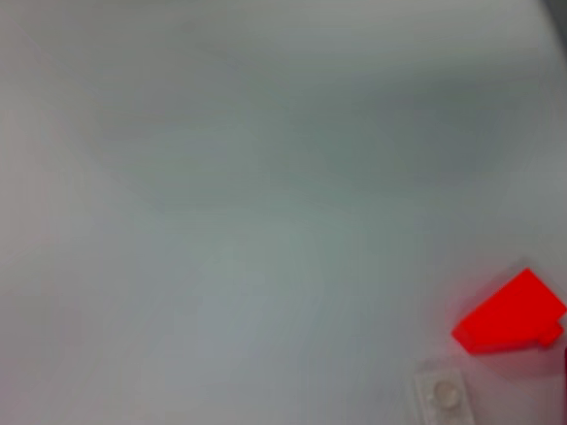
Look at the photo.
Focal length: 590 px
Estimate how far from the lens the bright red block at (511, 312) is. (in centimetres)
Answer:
21 cm
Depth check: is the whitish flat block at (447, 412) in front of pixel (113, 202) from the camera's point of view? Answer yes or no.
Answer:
yes
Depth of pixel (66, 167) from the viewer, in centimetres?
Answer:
25 cm
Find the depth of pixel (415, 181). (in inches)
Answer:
9 in
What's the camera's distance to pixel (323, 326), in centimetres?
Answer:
22 cm
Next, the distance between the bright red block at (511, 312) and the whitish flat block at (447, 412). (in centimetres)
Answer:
4 cm
